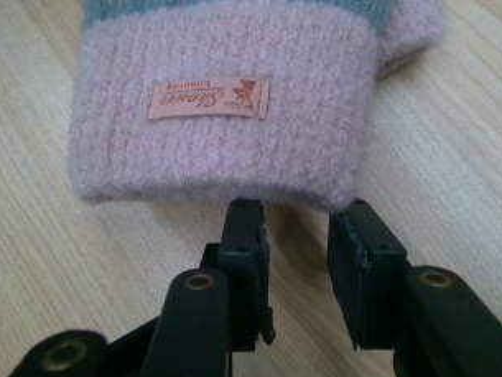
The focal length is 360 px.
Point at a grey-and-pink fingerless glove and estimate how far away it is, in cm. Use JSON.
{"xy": [186, 135], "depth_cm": 9.0}
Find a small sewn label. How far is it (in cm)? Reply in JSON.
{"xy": [214, 94], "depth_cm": 9.0}
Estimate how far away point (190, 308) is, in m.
0.061
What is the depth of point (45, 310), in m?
0.121
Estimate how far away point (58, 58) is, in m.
0.132
